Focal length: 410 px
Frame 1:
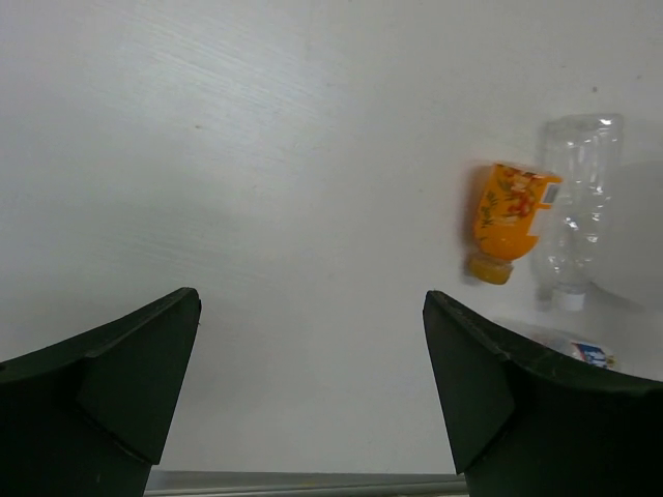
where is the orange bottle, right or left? Right
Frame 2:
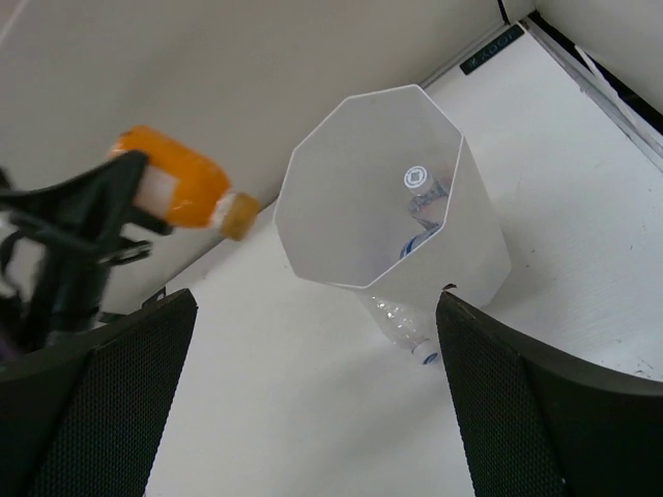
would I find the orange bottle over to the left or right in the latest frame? Left
